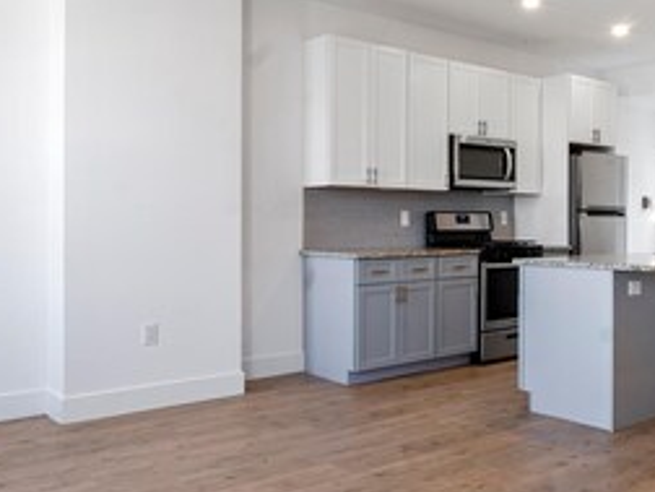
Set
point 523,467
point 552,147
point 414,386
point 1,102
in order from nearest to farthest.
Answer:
point 523,467 < point 1,102 < point 414,386 < point 552,147

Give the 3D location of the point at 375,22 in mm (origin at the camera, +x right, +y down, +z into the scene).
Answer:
(385, -1737, 5905)

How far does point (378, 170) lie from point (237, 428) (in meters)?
2.23

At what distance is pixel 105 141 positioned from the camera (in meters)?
4.37

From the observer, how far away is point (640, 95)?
7.55 m

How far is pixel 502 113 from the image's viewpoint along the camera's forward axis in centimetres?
636

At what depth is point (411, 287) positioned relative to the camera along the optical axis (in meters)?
5.42

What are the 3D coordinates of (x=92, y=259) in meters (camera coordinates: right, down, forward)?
(-1.28, 0.06, 4.35)

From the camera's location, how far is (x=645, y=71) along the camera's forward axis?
7405 mm

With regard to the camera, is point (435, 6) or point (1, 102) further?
point (435, 6)

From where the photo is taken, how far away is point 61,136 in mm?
4250

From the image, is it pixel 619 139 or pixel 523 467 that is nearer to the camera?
pixel 523 467

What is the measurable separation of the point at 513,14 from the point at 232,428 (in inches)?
146

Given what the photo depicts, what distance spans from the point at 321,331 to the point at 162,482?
2240 millimetres

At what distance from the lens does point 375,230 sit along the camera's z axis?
19.7ft

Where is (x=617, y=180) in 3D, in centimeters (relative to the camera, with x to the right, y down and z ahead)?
(282, -64, 729)

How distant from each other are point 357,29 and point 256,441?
10.7 feet

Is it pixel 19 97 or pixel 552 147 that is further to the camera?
pixel 552 147

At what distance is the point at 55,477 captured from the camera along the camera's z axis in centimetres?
345

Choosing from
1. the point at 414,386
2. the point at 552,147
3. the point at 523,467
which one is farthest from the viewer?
the point at 552,147

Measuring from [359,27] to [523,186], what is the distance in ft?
6.61

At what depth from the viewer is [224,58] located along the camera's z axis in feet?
15.7

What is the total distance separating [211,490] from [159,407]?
143 centimetres
